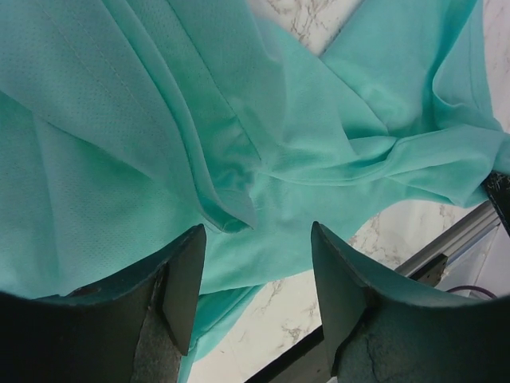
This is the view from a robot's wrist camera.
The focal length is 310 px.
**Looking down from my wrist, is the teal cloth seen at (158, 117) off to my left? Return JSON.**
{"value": true}

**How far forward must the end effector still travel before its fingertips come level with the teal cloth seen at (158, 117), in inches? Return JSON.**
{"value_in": 1.1}

